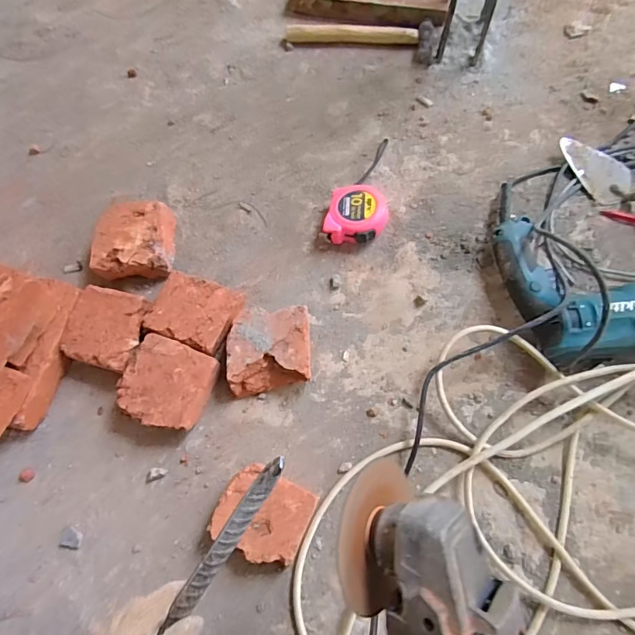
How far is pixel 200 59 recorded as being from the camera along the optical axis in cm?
77.6

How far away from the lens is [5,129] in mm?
730

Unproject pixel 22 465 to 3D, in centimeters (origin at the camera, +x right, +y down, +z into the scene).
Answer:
(-37.8, 18.9, 57.7)

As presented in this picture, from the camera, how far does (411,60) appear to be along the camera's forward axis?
29.76 inches

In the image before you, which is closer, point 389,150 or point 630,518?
point 630,518

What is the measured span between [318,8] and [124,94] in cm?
36.6

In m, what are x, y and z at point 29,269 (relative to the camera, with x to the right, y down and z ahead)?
(-0.424, -0.070, 0.662)

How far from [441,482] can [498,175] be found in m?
0.456

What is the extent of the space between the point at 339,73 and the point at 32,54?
1.766ft

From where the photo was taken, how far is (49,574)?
529mm

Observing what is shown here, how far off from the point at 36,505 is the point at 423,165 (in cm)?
71.1

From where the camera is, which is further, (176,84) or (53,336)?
(176,84)

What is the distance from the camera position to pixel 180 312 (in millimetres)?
586

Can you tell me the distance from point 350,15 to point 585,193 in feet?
1.619

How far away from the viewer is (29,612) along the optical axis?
51.6 centimetres

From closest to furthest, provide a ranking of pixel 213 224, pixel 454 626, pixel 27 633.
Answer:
1. pixel 454 626
2. pixel 27 633
3. pixel 213 224

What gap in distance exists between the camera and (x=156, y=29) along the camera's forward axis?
79.5 centimetres

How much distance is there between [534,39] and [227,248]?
0.625 meters

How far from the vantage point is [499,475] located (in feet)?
1.780

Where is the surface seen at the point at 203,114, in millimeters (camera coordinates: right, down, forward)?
(-189, -337, 745)

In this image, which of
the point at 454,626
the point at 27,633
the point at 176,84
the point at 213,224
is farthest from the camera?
the point at 176,84

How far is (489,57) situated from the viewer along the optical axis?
75.0 cm

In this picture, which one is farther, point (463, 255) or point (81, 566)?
point (463, 255)
